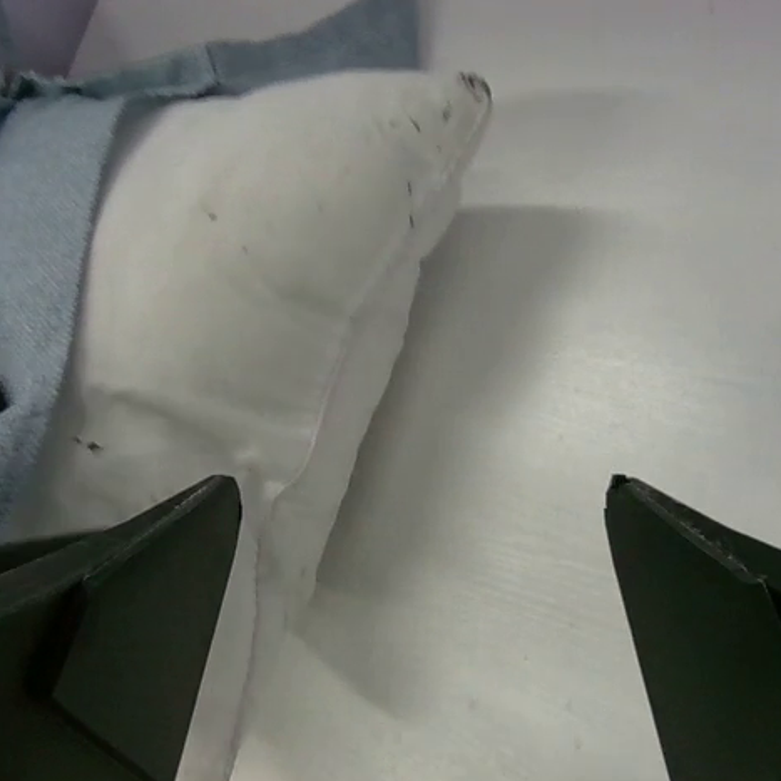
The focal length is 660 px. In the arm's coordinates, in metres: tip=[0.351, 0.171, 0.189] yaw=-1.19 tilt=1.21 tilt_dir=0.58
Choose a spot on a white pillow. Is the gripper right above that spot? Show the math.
White pillow: at (270, 218)
Where the gripper would land: (615, 549)
Error right in the image ≈ -0.097 m
Error up in the image ≈ 0.128 m
Image right, in the arm's axes = (cos(yaw), sin(yaw)) = (cos(-1.19), sin(-1.19)) = (0.372, -0.928)
Image up, in the arm's axes = (-sin(yaw), cos(yaw)) = (0.928, 0.372)
Move = error right × image right + error up × image up = -0.097 × (0.372, -0.928) + 0.128 × (0.928, 0.372) = (0.083, 0.138) m
Goal = tip + move = (0.351, 0.171) + (0.083, 0.138) = (0.434, 0.309) m
Length of the move = √(0.083² + 0.138²) = 0.161 m
Lined up (within 0.02 m)? 0.161 ≥ 0.02, so no
